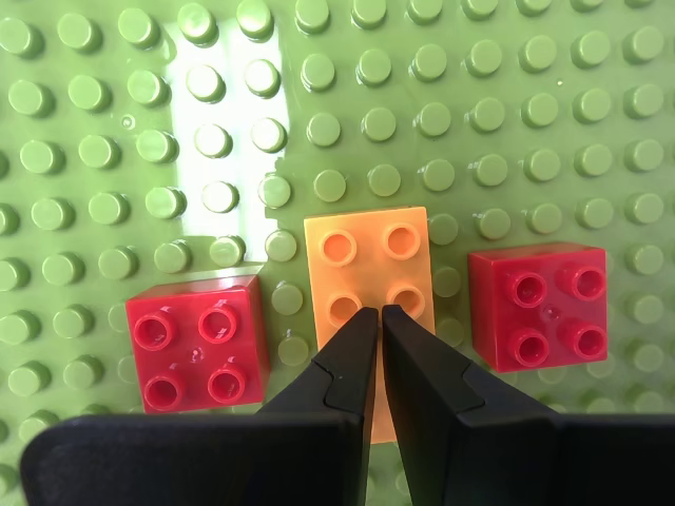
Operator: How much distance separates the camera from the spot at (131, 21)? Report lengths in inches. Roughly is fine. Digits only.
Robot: 4
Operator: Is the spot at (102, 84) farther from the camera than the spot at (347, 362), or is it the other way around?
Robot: spot at (102, 84)
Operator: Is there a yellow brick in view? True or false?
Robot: true
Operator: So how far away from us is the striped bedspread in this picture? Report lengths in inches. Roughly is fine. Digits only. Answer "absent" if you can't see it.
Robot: absent
